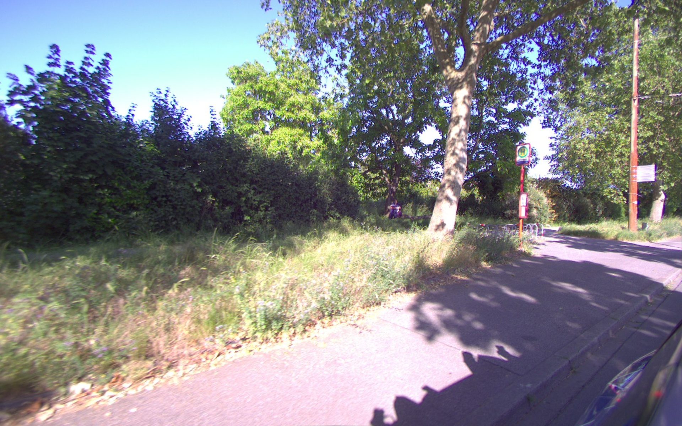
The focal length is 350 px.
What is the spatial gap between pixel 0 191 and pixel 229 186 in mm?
4740

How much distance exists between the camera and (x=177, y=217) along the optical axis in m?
9.20

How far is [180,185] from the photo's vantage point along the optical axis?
9.21 metres

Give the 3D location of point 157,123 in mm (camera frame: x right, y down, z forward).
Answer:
(-4890, -2258, 9618)

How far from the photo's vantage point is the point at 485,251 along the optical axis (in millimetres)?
8215

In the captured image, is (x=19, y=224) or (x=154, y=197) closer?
(x=19, y=224)

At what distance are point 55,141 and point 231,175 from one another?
4313mm

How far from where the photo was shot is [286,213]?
11.4 meters

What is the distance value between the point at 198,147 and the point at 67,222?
12.3 feet

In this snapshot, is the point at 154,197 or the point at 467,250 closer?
the point at 467,250

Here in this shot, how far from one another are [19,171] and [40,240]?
4.83 ft

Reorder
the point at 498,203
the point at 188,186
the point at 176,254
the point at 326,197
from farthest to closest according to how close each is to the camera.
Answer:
the point at 498,203 → the point at 326,197 → the point at 188,186 → the point at 176,254

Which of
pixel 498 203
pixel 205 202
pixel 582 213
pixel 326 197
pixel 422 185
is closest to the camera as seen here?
pixel 205 202

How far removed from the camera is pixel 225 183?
991cm

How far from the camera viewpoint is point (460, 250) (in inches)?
270

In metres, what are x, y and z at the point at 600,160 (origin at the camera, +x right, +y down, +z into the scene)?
(17.05, -2.99, 22.76)

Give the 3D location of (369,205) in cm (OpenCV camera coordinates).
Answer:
(261, -26, 2740)

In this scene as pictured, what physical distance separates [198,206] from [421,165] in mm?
18156

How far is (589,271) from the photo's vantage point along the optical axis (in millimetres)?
7925

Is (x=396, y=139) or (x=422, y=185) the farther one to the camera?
(x=422, y=185)

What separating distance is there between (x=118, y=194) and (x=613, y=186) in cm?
2819

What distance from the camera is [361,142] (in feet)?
70.0

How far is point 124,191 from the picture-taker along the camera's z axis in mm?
8432
